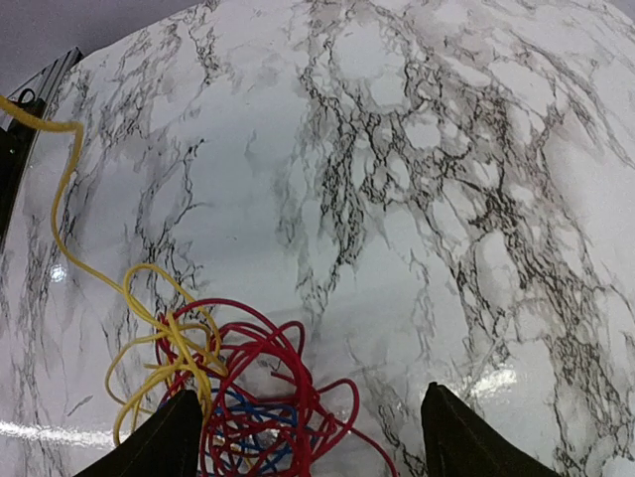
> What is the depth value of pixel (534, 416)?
That's 11.9 centimeters.
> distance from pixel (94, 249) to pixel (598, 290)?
roughly 31.0 centimeters
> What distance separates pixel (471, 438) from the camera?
The depth is 6.3 centimeters.
